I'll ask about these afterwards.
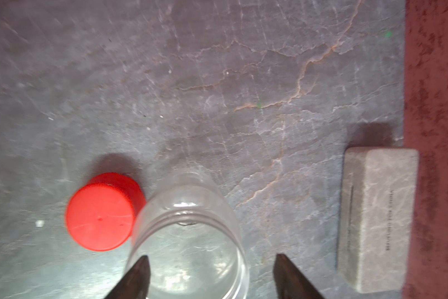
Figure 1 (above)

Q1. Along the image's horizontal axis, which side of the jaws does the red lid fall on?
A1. Left

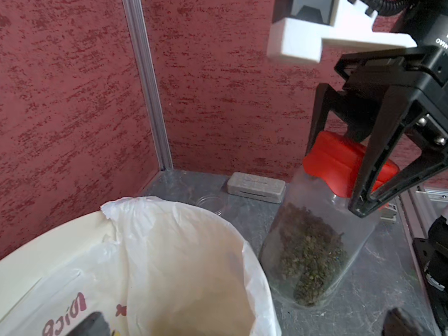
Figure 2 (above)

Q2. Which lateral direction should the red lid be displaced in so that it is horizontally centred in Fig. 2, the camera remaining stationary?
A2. Left

